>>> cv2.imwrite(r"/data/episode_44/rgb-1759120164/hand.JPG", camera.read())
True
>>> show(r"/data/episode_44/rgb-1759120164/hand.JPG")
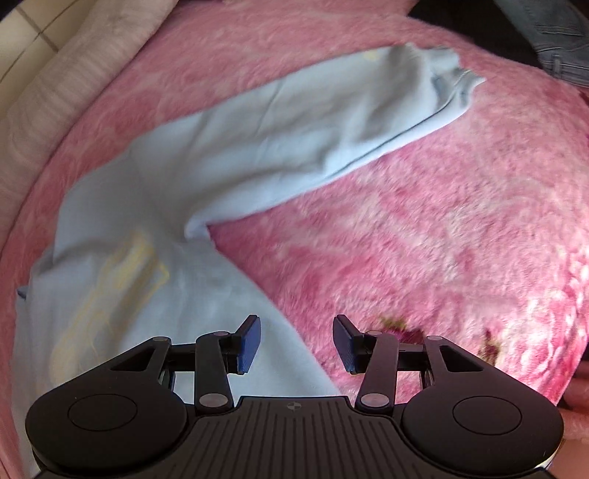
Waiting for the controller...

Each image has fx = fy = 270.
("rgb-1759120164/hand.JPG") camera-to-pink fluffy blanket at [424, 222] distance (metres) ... 0.223
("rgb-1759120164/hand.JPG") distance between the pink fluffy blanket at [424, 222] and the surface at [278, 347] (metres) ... 0.163
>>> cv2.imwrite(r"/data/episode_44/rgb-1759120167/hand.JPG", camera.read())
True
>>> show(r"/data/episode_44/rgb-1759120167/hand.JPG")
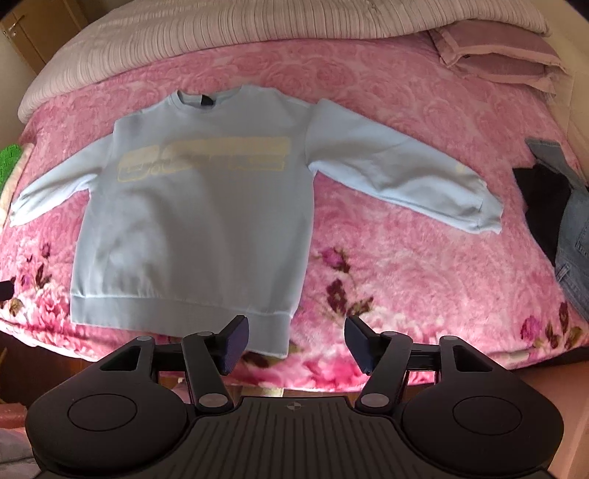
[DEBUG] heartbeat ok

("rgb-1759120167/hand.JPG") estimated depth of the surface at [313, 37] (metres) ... 0.586
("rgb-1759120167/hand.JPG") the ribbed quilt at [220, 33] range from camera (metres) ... 0.577
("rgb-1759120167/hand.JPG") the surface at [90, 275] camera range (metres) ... 0.406
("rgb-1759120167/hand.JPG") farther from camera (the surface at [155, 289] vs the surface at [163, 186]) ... surface at [163, 186]
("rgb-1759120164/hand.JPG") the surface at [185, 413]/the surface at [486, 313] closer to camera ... surface at [185, 413]
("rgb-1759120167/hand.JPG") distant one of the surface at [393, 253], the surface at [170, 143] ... surface at [170, 143]
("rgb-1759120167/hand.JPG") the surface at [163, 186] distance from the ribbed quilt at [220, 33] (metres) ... 0.521
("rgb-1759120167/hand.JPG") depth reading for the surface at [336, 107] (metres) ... 0.493
